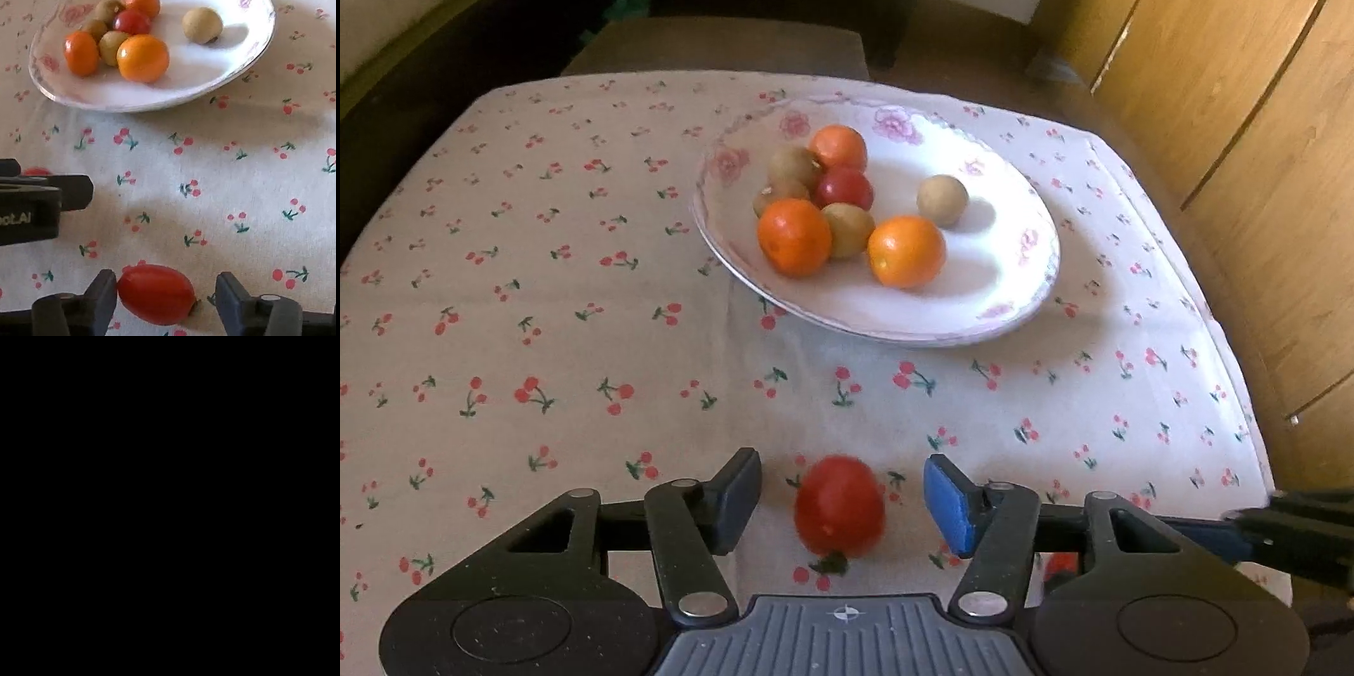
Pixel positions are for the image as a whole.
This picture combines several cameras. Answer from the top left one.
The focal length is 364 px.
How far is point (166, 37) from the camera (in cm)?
27.0
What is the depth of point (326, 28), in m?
0.26
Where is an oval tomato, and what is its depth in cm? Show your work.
Location: (156, 293)
Edges: (143, 320), (168, 266)
Apparent span = √((168 - 143)² + (320 - 266)²) = 60 px
Real span ≈ 2.4 cm
Distance = focal length · real span / apparent span = 364 · 2.4 / 60 = 14.6 cm
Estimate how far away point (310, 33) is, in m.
0.26
